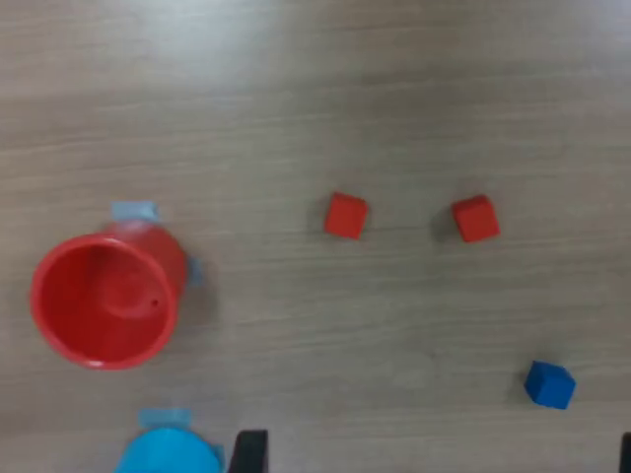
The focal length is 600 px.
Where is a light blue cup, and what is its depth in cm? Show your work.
Location: (165, 448)
Edges: (125, 449), (213, 449)
Span in pixels = 213 - 125 = 88 px
True span ≈ 7.0 cm
Depth = focal length · true span / span in pixels = 600 · 7.0 / 88 = 47.7 cm
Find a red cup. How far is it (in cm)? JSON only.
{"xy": [108, 288], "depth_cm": 46.6}
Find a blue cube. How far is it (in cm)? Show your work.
Location: (550, 384)
Edges: (543, 405), (556, 365)
Span in pixels = √((556 - 543)² + (405 - 365)²) = 42 px
True span ≈ 3.3 cm
Depth = focal length · true span / span in pixels = 600 · 3.3 / 42 = 47.1 cm
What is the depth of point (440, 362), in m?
0.488
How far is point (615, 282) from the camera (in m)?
0.467
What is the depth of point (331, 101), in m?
0.432
